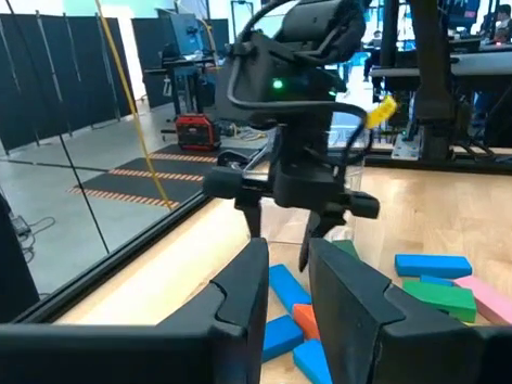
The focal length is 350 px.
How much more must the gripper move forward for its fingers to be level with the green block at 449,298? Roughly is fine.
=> Roughly 17 centimetres ahead of the tips.
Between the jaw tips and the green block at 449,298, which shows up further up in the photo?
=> In the photo, the jaw tips appear further up.
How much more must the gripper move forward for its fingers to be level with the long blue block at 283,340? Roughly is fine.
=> Roughly 15 centimetres ahead of the tips.
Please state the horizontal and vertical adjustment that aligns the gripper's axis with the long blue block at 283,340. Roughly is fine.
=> Go 2 centimetres right and 16 centimetres down.
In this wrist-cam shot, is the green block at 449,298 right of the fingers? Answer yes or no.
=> yes
